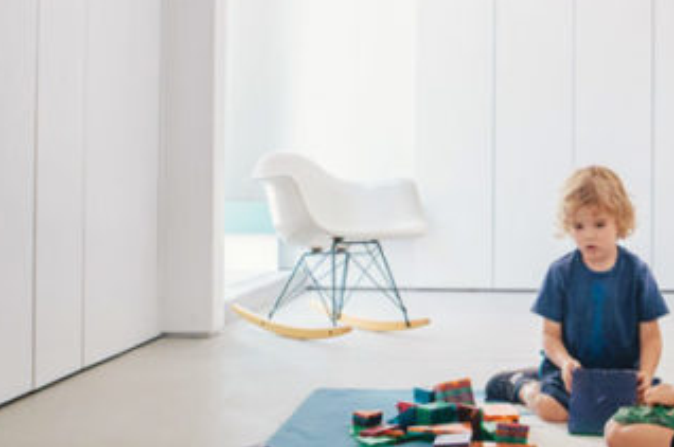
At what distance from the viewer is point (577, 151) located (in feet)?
20.4

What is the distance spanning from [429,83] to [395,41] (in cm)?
51

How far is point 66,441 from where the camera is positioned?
115 inches

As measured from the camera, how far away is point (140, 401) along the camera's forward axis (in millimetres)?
3384

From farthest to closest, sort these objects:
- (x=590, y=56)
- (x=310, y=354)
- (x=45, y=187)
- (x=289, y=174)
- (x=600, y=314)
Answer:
(x=590, y=56)
(x=289, y=174)
(x=310, y=354)
(x=45, y=187)
(x=600, y=314)

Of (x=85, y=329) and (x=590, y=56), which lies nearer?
(x=85, y=329)

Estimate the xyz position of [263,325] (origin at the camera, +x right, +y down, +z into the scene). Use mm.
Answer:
(-282, 405, 4628)

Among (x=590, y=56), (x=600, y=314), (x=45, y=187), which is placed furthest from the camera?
(x=590, y=56)

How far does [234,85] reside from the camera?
22.7 feet

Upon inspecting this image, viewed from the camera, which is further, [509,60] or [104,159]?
[509,60]

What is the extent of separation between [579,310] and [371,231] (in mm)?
2420

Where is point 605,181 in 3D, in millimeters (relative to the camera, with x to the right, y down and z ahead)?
(689, -107, 2807)

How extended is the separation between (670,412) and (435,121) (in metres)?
3.95

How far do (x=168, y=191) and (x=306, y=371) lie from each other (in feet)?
3.80

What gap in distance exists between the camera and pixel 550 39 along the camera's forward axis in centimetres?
620

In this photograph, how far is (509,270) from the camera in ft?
20.6

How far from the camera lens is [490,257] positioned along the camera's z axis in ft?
20.7

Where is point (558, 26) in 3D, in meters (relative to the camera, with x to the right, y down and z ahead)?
(1.26, -1.12, 6.19)

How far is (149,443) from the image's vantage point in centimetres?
286

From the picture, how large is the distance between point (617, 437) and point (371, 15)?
459 cm

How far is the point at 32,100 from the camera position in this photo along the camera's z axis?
3.45m

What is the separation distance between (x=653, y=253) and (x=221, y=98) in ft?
8.97

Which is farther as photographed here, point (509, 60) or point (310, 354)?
point (509, 60)
